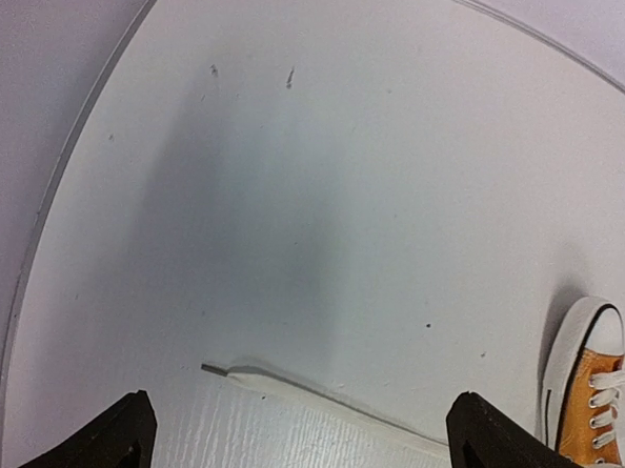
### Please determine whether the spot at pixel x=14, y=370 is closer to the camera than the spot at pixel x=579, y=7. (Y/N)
Y

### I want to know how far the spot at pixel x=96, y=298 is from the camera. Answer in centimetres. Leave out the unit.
21.1

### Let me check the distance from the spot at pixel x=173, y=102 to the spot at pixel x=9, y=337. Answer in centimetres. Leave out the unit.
22.2

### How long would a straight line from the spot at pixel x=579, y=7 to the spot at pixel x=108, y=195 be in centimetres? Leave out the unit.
56.3

